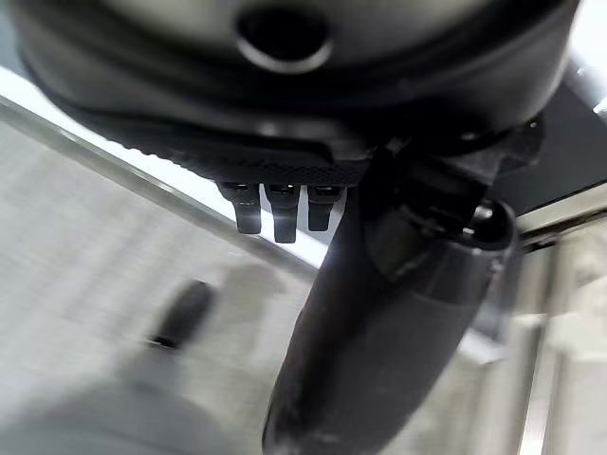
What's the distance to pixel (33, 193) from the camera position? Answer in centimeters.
From where the picture was taken, pixel (33, 193) is about 47.8 centimeters away.
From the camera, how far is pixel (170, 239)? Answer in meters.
Pixel (170, 239) sits 0.529 meters from the camera.
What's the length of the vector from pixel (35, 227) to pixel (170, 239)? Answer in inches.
From pixel (35, 227) to pixel (170, 239) it is 8.0 inches.
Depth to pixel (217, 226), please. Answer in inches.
The distance between the lens and pixel (217, 226) is 22.1 inches.
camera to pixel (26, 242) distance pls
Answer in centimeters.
From the viewpoint of this photo, pixel (26, 242) is 46.1 centimeters away.
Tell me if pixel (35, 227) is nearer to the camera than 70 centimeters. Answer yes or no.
Yes
